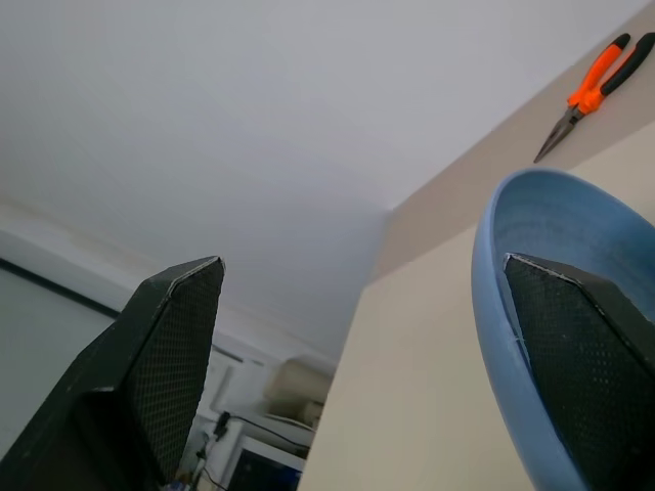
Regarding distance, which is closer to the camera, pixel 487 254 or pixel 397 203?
pixel 487 254

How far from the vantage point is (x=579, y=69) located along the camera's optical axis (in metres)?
0.506

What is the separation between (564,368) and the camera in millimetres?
75

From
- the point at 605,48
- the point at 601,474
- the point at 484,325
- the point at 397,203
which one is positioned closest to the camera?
the point at 601,474

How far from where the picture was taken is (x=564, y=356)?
0.075 metres

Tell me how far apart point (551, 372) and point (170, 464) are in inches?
2.86

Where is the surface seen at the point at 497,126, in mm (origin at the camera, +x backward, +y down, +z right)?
(-638, -190, 278)

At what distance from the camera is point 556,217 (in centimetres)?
17.0

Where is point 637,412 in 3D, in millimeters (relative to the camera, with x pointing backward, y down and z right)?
(-60, 25, 47)

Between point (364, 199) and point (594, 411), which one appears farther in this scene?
point (364, 199)

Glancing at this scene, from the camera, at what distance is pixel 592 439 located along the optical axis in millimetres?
68

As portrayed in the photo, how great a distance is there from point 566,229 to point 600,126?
338mm

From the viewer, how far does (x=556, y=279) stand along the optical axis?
7.7cm

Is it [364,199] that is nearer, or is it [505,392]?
[505,392]

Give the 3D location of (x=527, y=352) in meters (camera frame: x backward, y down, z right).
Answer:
(-0.087, 0.023, 0.044)

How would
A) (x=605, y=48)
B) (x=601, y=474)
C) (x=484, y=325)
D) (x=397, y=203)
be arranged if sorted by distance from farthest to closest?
1. (x=397, y=203)
2. (x=605, y=48)
3. (x=484, y=325)
4. (x=601, y=474)

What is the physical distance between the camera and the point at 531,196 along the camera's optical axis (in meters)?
0.163

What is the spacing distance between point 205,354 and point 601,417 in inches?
2.90

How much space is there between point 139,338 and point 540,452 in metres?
0.078

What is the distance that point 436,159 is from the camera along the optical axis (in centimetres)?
73.3

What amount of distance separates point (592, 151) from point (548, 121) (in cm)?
11.7

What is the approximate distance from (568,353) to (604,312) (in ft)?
0.040

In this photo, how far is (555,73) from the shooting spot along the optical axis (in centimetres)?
54.2
